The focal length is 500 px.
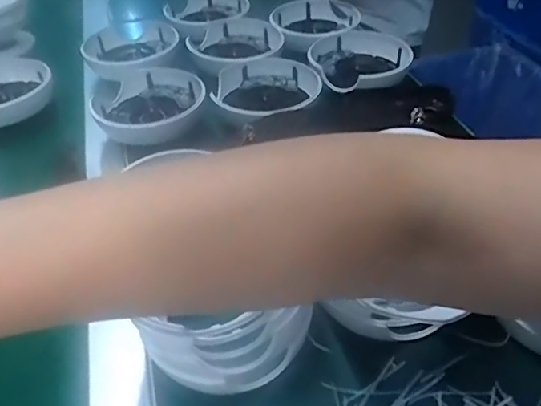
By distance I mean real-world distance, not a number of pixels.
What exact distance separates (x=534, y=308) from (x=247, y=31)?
563 millimetres

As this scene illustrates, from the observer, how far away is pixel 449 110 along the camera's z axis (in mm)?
556

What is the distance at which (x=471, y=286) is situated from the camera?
0.179 metres

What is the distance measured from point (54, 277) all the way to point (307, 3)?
619mm

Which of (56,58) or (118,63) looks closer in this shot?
(118,63)

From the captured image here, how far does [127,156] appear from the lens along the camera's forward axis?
1.739 feet

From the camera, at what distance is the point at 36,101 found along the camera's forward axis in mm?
585

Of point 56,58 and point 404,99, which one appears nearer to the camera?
point 404,99

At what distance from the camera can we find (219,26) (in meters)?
0.659

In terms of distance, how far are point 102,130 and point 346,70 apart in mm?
287

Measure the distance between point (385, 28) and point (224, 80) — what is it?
63.5 cm

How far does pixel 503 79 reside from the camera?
3.133 ft

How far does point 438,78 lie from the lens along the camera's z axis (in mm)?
1032

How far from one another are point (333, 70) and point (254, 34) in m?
0.134

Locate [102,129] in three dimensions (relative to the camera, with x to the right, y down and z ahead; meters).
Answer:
(-0.173, -0.076, 0.523)

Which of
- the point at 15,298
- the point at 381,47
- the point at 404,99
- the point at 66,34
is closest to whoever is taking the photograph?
the point at 15,298

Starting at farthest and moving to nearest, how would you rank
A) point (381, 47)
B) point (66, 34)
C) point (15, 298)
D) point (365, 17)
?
1. point (66, 34)
2. point (365, 17)
3. point (381, 47)
4. point (15, 298)

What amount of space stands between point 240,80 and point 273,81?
0.038m

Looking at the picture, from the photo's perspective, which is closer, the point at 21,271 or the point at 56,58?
the point at 21,271

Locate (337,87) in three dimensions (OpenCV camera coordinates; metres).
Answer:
(0.074, -0.129, 0.564)

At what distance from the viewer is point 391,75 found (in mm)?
536

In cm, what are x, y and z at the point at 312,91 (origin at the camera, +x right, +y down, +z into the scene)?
(4.6, -12.5, 56.1)

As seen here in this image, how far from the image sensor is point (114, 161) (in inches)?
20.76
